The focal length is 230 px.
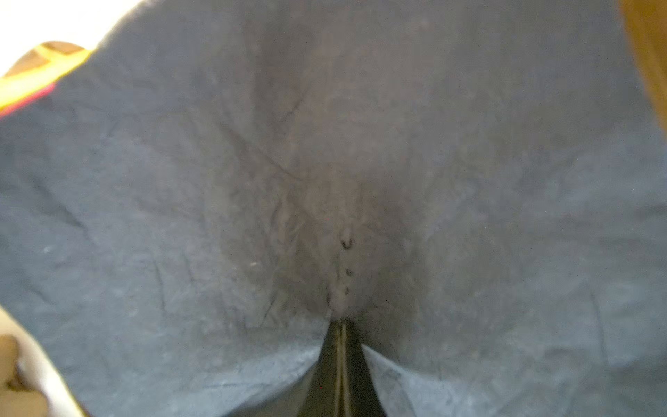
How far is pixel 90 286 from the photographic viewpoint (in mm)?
79

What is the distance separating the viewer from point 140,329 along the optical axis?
0.273 ft

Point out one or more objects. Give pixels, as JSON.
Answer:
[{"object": "dark napkin", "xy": [325, 144]}]

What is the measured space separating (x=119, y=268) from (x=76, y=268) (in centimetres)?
1.2

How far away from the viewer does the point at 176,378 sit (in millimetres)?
84

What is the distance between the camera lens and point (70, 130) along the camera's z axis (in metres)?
0.075

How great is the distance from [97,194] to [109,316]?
4.0cm

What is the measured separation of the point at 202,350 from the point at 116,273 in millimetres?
39

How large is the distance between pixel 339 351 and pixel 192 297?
0.058 m

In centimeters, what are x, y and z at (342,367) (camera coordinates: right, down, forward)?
(0.0, 4.4, 6.7)

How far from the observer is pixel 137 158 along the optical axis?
82 mm

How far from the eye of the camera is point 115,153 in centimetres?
8.0

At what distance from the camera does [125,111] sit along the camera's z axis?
3.15 inches

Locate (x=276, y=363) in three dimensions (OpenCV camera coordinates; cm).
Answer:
(-2.4, 5.6, 8.7)

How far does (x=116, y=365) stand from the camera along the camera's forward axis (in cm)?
8.2
